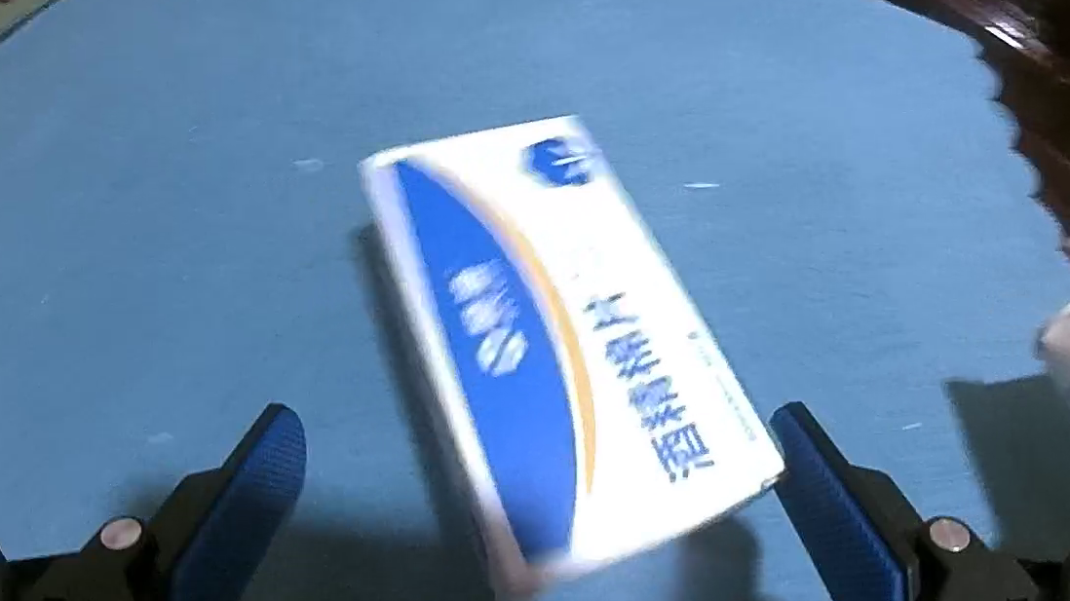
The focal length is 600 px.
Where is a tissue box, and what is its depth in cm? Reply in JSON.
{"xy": [593, 414], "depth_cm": 10.1}
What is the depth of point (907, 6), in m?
0.882
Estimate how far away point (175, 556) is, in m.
0.062
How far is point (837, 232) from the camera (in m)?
0.181
